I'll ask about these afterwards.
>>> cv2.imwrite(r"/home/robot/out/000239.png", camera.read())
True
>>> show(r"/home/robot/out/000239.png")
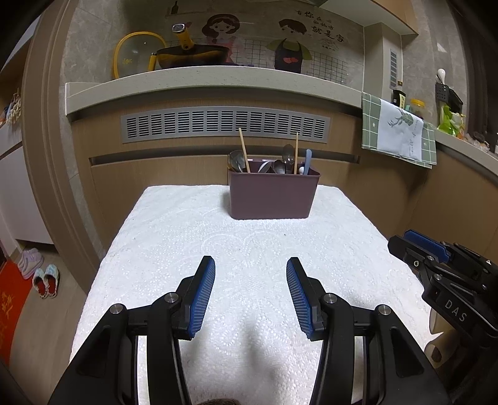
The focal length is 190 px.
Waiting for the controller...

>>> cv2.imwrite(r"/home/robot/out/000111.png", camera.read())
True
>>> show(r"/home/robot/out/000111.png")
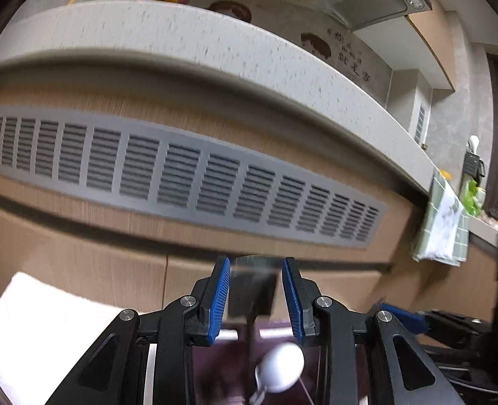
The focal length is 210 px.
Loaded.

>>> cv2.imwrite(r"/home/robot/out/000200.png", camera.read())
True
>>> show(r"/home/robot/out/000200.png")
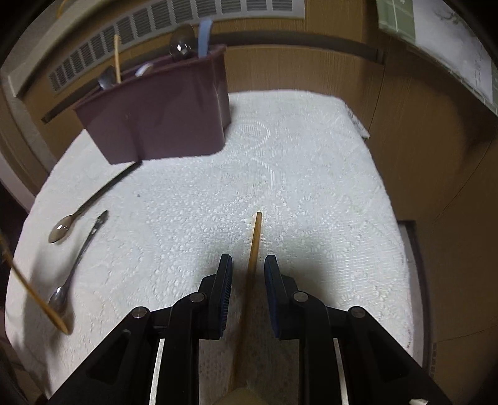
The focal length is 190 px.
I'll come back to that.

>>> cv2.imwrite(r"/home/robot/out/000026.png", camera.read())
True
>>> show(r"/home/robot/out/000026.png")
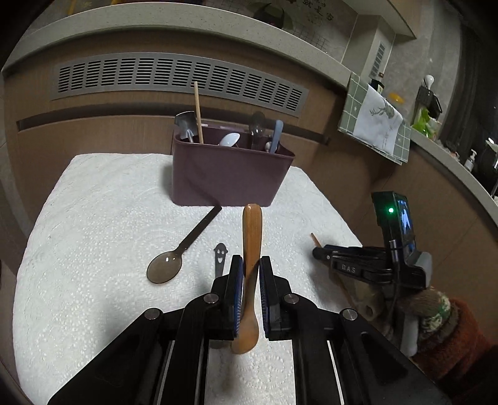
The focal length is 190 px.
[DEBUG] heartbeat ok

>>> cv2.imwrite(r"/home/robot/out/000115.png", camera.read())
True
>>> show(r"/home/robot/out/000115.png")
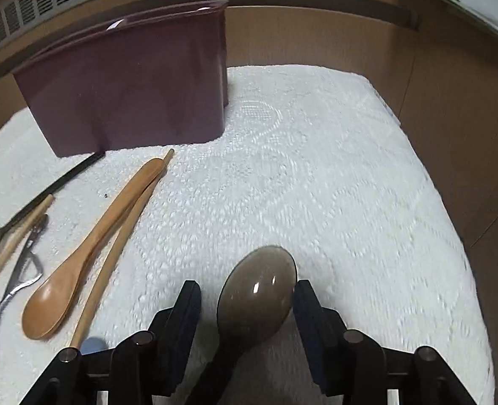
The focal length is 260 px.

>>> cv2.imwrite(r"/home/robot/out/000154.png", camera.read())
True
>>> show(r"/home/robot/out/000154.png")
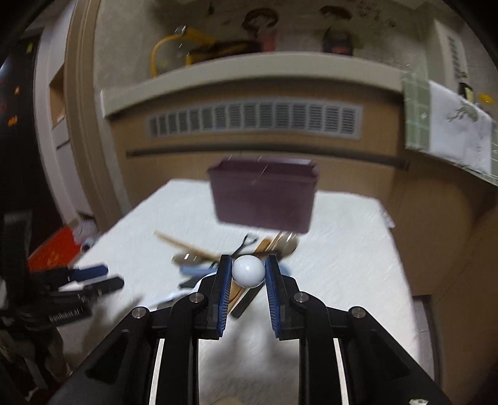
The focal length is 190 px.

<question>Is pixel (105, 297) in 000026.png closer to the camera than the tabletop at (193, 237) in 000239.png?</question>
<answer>yes</answer>
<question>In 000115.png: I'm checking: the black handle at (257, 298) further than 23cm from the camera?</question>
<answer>no</answer>
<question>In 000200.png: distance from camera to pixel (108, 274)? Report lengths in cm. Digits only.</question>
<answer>13</answer>
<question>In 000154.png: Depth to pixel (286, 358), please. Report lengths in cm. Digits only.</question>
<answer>15</answer>
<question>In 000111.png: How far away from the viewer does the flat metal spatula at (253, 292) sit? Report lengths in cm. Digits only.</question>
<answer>12</answer>
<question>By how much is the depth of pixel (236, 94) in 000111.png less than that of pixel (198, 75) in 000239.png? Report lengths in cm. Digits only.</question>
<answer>19</answer>
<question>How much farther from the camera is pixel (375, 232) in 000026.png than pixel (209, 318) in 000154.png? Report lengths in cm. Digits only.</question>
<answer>70</answer>
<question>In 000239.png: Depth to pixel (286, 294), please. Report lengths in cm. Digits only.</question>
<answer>25</answer>
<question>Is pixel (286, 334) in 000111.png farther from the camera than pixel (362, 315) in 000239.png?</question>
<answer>yes</answer>
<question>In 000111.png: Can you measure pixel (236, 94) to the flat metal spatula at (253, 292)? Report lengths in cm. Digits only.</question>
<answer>16</answer>
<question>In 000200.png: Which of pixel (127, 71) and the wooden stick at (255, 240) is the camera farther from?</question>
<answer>pixel (127, 71)</answer>
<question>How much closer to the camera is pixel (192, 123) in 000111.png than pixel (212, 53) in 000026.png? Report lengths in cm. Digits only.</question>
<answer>11</answer>
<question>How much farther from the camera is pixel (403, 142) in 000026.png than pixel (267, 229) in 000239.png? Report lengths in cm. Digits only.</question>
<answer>18</answer>
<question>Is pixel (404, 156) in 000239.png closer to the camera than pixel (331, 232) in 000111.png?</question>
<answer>no</answer>
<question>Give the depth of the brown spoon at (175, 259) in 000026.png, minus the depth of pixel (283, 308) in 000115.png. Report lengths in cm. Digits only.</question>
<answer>10</answer>
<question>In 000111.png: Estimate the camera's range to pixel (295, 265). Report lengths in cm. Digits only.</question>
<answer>11</answer>
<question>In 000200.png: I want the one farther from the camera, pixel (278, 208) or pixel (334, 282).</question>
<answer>pixel (278, 208)</answer>
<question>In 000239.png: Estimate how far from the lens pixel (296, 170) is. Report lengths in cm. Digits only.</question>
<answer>43</answer>
